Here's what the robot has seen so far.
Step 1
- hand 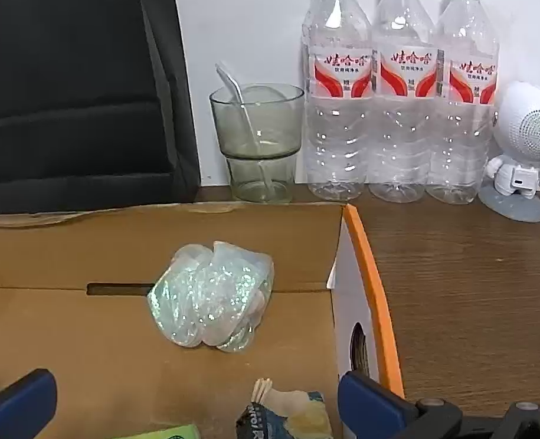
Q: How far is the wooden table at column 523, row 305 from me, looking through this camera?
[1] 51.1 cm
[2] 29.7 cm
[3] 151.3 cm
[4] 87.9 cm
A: [2] 29.7 cm
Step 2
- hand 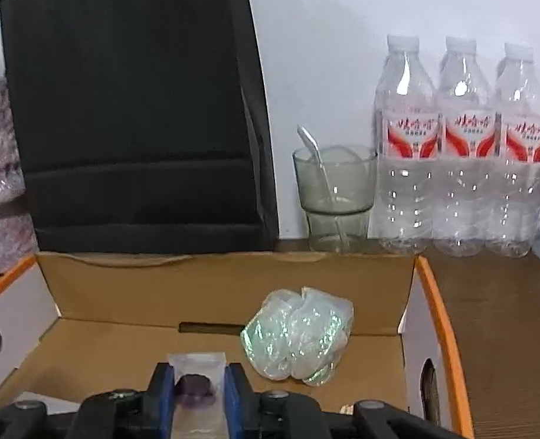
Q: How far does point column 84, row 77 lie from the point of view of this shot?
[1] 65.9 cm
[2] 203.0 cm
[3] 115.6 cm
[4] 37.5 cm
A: [4] 37.5 cm
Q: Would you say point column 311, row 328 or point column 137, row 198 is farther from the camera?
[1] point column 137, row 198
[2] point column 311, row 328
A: [1] point column 137, row 198
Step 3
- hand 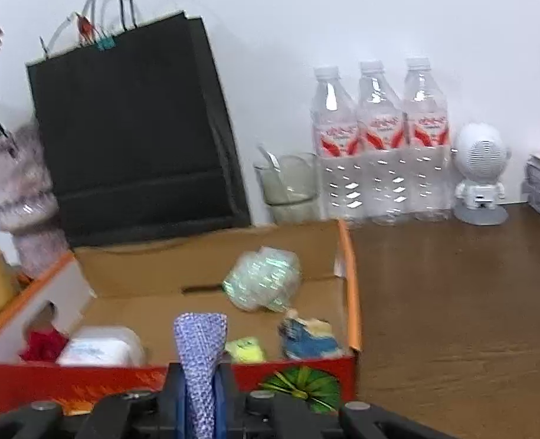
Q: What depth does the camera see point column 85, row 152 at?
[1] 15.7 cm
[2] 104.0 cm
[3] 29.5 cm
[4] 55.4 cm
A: [4] 55.4 cm
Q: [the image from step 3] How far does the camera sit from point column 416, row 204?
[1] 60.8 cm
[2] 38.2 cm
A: [1] 60.8 cm
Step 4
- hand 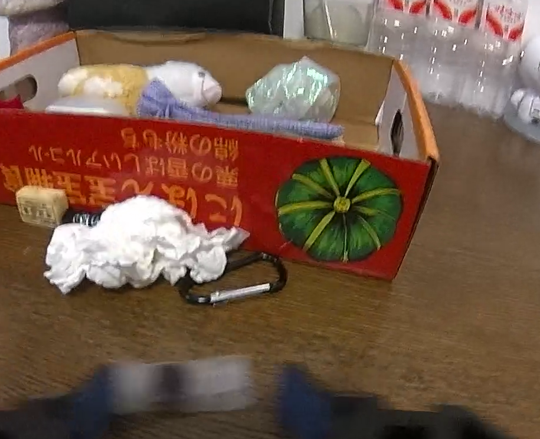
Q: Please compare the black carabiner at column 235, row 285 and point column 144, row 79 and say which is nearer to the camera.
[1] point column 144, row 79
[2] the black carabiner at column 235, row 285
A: [2] the black carabiner at column 235, row 285
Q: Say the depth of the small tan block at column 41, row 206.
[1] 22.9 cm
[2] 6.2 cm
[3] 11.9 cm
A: [1] 22.9 cm
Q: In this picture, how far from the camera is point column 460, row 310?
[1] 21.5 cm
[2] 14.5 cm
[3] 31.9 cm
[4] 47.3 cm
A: [1] 21.5 cm
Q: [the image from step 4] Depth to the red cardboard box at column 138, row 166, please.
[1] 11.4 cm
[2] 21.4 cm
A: [2] 21.4 cm
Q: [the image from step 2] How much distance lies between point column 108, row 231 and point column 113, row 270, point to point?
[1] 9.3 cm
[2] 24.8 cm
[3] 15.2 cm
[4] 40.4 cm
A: [1] 9.3 cm
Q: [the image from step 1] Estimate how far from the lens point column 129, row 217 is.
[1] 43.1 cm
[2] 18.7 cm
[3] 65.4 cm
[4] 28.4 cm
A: [4] 28.4 cm
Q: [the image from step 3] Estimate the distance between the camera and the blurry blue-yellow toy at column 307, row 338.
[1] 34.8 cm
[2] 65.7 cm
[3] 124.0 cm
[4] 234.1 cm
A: [1] 34.8 cm
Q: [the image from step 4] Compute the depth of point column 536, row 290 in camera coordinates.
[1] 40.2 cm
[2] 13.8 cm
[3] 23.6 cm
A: [3] 23.6 cm
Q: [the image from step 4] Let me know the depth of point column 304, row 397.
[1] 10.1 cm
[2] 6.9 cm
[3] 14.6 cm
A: [1] 10.1 cm
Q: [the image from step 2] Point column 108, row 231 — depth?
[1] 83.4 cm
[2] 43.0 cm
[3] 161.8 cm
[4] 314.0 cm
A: [2] 43.0 cm
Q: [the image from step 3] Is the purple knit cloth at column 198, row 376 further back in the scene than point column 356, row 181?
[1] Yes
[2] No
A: [2] No
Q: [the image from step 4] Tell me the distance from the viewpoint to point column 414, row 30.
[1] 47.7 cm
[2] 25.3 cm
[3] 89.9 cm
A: [1] 47.7 cm
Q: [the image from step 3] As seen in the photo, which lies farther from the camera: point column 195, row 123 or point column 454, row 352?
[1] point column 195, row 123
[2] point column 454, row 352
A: [1] point column 195, row 123
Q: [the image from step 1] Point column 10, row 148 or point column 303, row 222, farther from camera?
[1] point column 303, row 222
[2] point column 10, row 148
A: [2] point column 10, row 148
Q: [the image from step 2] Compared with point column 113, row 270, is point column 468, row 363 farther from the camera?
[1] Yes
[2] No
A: [2] No
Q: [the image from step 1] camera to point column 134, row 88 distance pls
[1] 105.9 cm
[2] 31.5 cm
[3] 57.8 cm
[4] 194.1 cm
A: [2] 31.5 cm
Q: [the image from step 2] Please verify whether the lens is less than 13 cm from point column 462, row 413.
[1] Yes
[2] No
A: [2] No
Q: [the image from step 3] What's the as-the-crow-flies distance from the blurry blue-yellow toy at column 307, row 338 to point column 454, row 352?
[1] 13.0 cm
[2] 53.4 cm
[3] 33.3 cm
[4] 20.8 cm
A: [1] 13.0 cm
